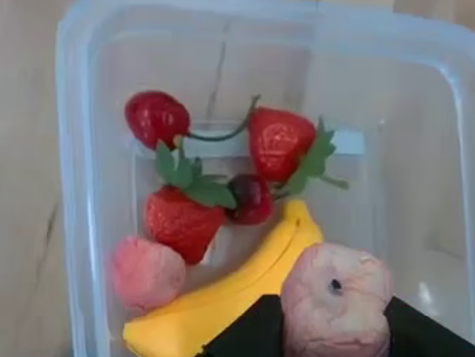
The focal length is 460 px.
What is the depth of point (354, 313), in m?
0.089
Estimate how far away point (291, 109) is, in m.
0.168
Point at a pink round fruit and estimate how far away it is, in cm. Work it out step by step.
Position in the image: (334, 313)
Endpoints: (283, 313), (385, 313)
Span in pixels = 385 - 283 = 102 px
Real span ≈ 2.1 cm
Depth = focal length · real span / span in pixels = 460 · 2.1 / 102 = 9.5 cm
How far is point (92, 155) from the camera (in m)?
0.141
